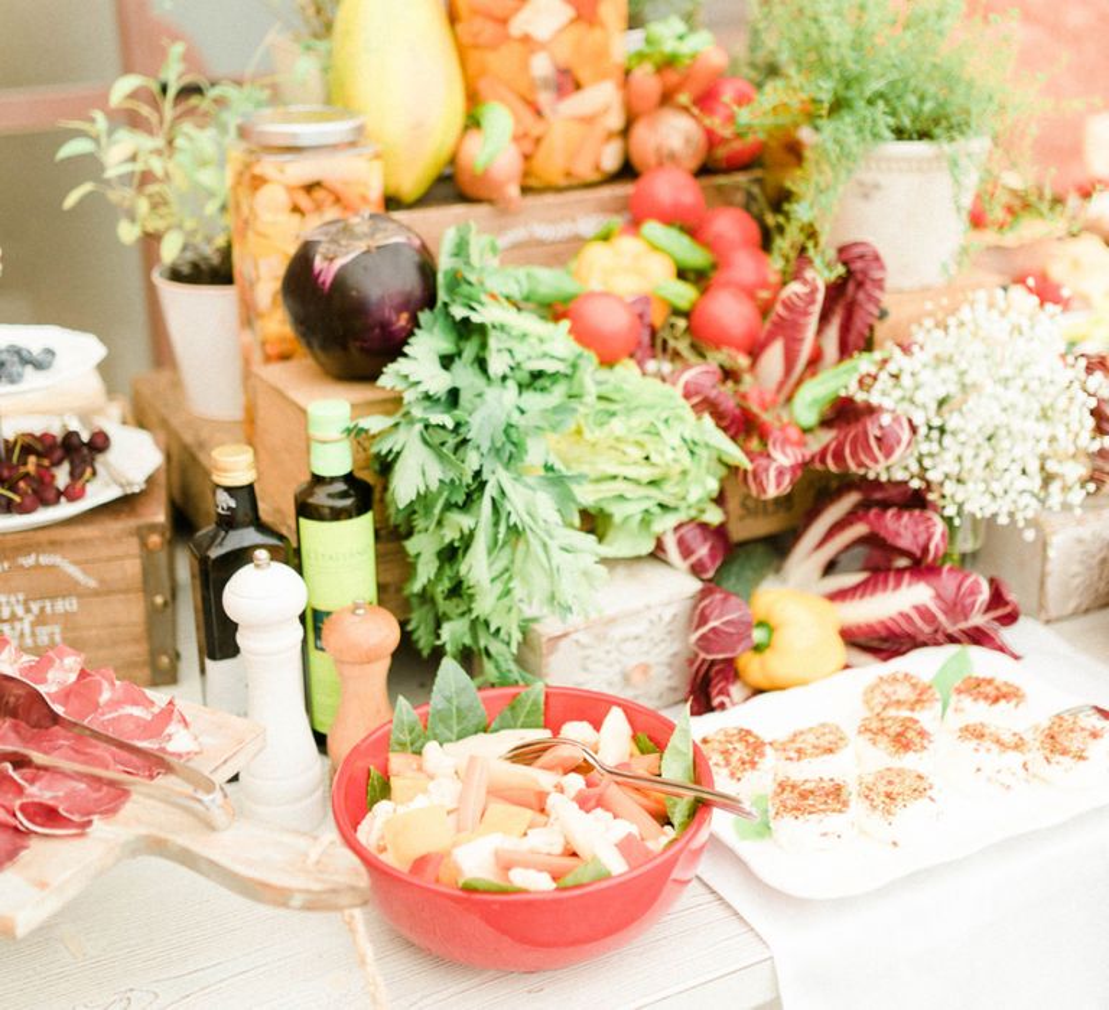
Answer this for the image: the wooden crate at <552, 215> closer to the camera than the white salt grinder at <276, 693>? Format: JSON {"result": false}
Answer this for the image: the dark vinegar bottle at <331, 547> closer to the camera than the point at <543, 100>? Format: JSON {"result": true}
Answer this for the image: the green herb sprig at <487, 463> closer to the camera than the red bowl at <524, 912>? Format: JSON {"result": false}
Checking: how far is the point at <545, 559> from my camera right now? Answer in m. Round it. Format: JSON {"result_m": 1.52}
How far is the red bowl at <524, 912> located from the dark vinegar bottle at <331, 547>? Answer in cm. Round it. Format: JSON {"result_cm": 38}
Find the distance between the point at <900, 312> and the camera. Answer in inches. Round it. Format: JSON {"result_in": 72}
